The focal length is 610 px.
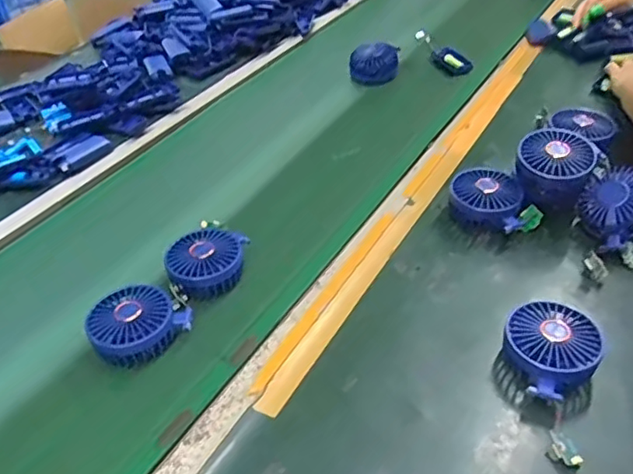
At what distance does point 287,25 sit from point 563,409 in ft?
3.14

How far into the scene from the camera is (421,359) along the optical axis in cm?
61.9

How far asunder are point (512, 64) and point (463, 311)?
22.20 inches

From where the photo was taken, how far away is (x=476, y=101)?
983 millimetres

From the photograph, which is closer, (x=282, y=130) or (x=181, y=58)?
(x=282, y=130)

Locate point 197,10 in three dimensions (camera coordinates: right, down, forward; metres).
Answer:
(-0.251, -0.477, 1.294)

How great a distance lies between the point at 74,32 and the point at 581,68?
50.59 inches

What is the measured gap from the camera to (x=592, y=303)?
65.7 cm

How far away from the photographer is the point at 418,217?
0.76m

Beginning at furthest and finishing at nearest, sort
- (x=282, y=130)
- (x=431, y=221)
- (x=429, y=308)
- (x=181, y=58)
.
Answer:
(x=181, y=58) > (x=282, y=130) > (x=431, y=221) > (x=429, y=308)

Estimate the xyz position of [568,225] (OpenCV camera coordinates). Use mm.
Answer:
(309, -14, 755)

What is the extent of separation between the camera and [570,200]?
748 mm

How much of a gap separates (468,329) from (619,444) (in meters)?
0.18

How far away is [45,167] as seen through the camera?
35.40 inches

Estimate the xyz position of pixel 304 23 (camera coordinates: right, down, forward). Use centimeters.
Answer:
(-2.5, -44.8, 129.1)

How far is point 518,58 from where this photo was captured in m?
1.07

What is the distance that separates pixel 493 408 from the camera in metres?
0.57

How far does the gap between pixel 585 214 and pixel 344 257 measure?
29.5 centimetres

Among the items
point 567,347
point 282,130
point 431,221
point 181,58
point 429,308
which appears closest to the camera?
point 567,347

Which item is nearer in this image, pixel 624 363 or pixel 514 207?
pixel 624 363

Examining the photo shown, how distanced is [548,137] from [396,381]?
36.1 cm

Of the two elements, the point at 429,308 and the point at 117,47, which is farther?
the point at 117,47

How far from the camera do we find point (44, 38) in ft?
5.39
